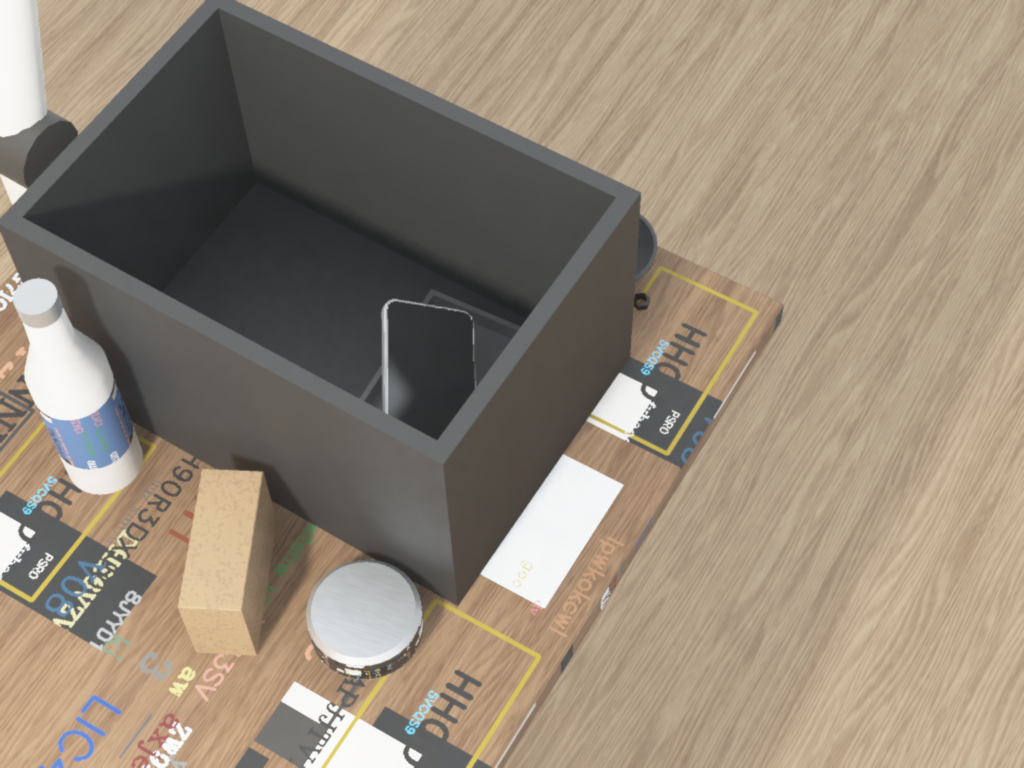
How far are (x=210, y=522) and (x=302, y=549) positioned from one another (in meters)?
0.101

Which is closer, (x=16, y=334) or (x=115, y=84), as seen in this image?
(x=16, y=334)

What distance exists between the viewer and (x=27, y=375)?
1324 mm

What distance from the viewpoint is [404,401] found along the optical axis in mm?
1401

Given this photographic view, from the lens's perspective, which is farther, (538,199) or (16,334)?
(16,334)

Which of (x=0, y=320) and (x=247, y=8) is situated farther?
(x=0, y=320)

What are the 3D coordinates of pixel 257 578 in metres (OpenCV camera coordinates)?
(-0.188, 0.143, 1.351)

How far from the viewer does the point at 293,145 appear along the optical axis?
1.508 meters

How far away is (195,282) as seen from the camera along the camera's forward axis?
153.9 centimetres

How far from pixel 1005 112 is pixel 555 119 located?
2.180 ft

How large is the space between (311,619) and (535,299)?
0.324 metres

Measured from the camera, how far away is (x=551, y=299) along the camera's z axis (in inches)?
49.65

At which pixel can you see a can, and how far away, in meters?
(365,619), 1.339 meters

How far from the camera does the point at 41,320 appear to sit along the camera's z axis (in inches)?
49.46

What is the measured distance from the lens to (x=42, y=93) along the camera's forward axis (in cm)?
136.2

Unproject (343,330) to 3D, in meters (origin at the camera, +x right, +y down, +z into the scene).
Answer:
(-0.139, -0.044, 1.511)

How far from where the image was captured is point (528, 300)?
1.489 metres

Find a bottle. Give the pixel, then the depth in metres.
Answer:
(76,394), 1.318 metres

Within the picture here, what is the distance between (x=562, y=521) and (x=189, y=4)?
66.15 inches
